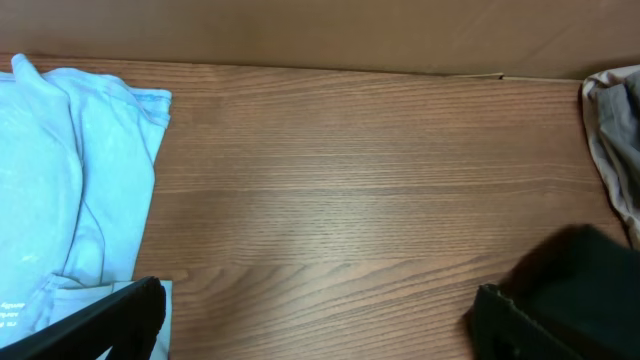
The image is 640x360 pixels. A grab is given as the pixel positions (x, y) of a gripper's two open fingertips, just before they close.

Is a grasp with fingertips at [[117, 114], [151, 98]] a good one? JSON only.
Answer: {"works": true}

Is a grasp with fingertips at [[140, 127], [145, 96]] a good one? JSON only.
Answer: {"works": false, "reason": "slips"}

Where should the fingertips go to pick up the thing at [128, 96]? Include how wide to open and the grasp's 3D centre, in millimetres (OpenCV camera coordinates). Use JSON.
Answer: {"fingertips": [[113, 109], [141, 90]], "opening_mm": 37, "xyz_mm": [-222, -93, 371]}

